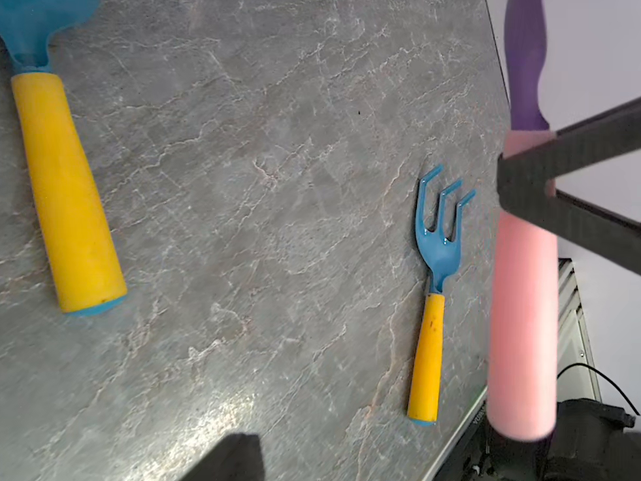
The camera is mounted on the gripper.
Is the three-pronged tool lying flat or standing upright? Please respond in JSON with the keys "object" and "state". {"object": "three-pronged tool", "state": "lying flat"}
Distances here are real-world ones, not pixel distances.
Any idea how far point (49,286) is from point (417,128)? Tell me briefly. Approximately 29.3 cm.
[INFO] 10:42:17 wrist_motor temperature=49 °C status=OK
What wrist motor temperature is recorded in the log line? 49 °C
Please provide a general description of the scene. A grey, marble-patterned surface holds a blue three-pronged tool with a yellow handle and another blue and yellow tool that is only partly in view. In the foreground on the right, dark gripper fingers are positioned at an object with a pink handle and a purple upper part. A pale wall and some dark equipment with a black cable are visible beyond the surface.
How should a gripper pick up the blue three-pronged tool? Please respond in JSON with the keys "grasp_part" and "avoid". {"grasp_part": "the yellow handle", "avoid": "the blue prongs"}
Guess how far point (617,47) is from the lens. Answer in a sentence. It's 43.4 cm away.
